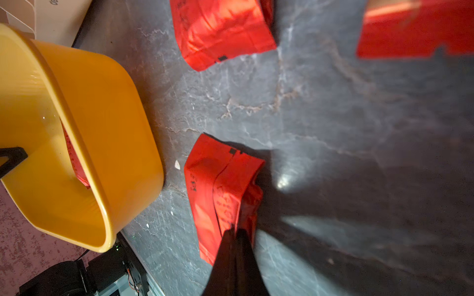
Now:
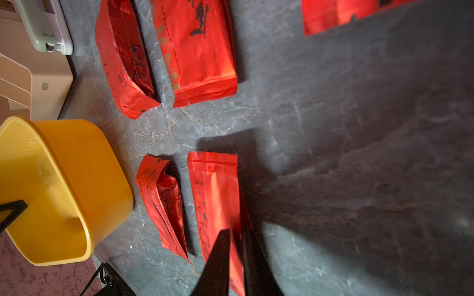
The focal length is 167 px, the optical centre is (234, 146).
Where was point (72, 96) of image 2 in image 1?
[89, 25]
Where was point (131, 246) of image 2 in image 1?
[148, 225]
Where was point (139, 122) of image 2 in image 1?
[204, 77]
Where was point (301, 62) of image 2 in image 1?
out of view
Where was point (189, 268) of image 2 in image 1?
hidden
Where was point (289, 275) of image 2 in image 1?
out of view
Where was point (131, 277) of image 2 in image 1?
[142, 251]
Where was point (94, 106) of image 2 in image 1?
[122, 43]
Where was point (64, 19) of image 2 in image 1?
out of view
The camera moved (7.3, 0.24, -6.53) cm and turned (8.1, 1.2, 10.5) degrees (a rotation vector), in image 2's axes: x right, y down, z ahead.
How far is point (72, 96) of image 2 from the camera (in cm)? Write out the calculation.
In image 1: (89, 25)
Lens distortion: small, but non-square pixels can throw off triangulation
Depth by eye ~ 30.5 cm
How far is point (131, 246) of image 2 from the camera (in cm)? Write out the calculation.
In image 1: (148, 225)
Lens distortion: small, but non-square pixels can throw off triangulation
Depth by eye ~ 30.2 cm
